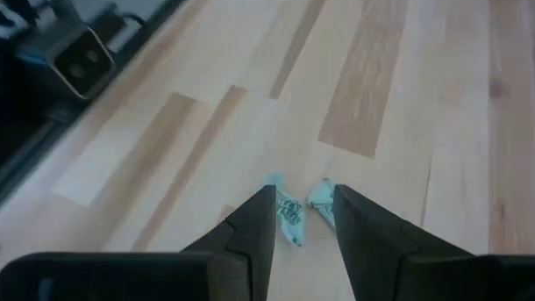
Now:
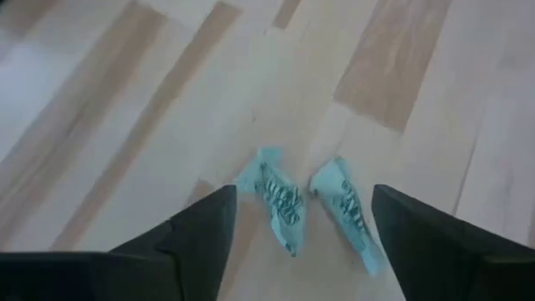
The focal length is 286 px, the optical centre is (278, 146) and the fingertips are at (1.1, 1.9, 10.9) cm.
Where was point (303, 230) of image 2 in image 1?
[304, 228]
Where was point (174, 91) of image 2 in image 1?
[205, 147]
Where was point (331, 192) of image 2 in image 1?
[323, 202]
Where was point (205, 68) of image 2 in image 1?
[225, 129]
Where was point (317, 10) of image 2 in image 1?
[299, 84]
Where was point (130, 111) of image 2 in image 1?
[175, 162]
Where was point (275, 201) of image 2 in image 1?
[282, 210]
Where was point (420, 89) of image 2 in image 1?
[381, 126]
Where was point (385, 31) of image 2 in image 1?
[349, 92]
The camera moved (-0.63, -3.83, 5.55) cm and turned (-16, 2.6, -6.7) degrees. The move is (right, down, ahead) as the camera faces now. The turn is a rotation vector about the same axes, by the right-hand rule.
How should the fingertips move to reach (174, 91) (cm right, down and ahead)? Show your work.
In image 1: (205, 147)
Lens distortion: small
Without the rotation = (205, 147) rotated by (16, -2.6, 6.7) degrees = (193, 55)
Shift in y = 55 - 91 = -36 px
Pixels from centre = 55 - 146 = -91 px
Depth = (focal length * move down - pixels from centre * move ahead) / shift = (286 * (-3.83) - (-91) * 5.55) / (-36) = (-1095.38 - (-505.05)) / (-36) = -590.33 / (-36) = 16.4 cm
Right of the camera = (x - centre x) * depth / focal length = (174 - 278) * 16.4 / 286 = -6.0 cm
Down from the camera = (y - centre y) * depth / focal length = (91 - 146) * 16.4 / 286 = -3.2 cm
From the fingertips = (right, down, depth) - fingertips = (-6.0, -3.2, 16.4) - (1.1, 1.9, 10.9) = (-7.1, -5.1, 5.5) cm
Between the fingers? no
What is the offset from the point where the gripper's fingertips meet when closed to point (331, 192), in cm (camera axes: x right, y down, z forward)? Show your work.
In image 1: (323, 202)
Lens distortion: small
Without the rotation = (323, 202) rotated by (16, -2.6, 6.7) degrees = (307, 125)
Shift in y = 125 - 192 = -67 px
Pixels from centre = 125 - 146 = -21 px
Depth = (focal length * move down - pixels from centre * move ahead) / shift = (286 * (-3.83) - (-21) * 5.55) / (-67) = (-1095.38 - (-116.55)) / (-67) = -978.83 / (-67) = 14.6 cm
Right of the camera = (x - centre x) * depth / focal length = (331 - 278) * 14.6 / 286 = 2.7 cm
Down from the camera = (y - centre y) * depth / focal length = (192 - 146) * 14.6 / 286 = 2.3 cm
From the fingertips = (right, down, depth) - fingertips = (2.7, 2.3, 14.6) - (1.1, 1.9, 10.9) = (1.6, 0.4, 3.7) cm
Between the fingers? no
